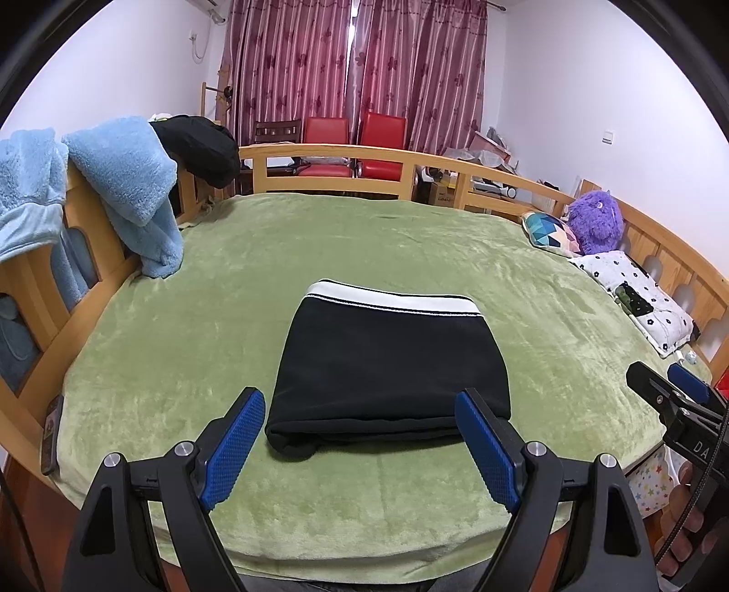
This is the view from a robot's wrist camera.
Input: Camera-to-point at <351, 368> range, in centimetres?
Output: 36.8 cm
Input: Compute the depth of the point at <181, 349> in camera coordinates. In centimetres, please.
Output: 42.0 cm
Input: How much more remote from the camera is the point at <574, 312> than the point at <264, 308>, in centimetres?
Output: 11.0 cm
